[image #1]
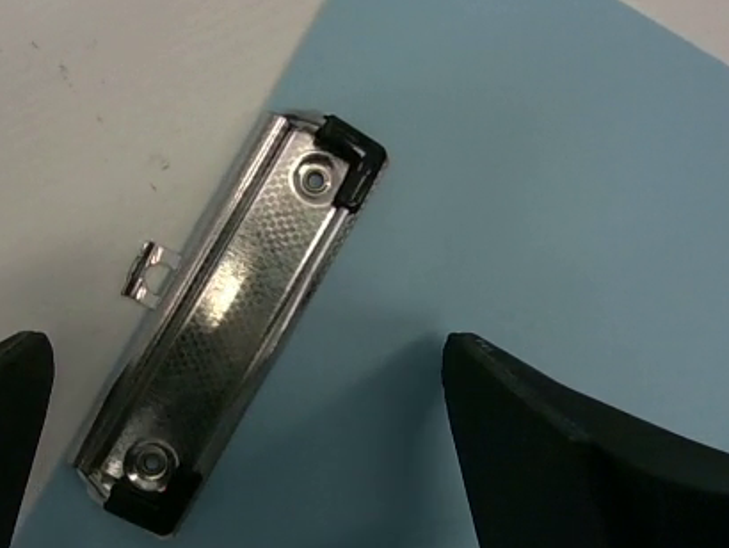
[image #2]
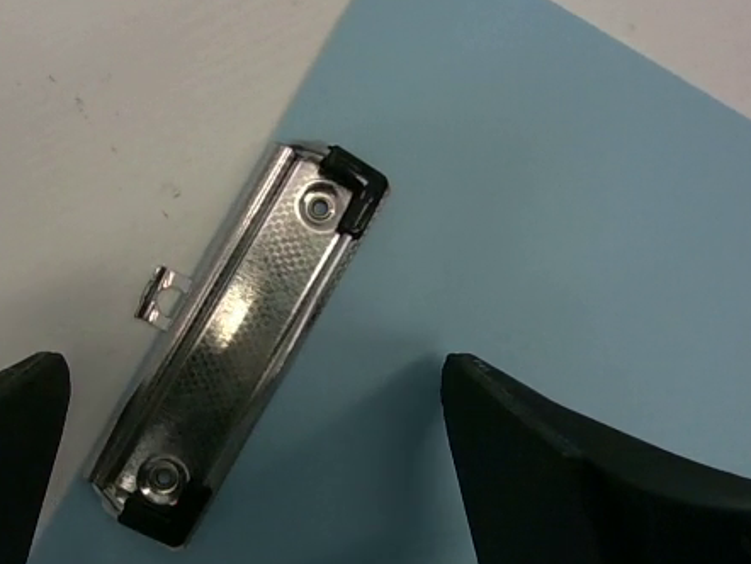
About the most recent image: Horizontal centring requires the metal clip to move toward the right.
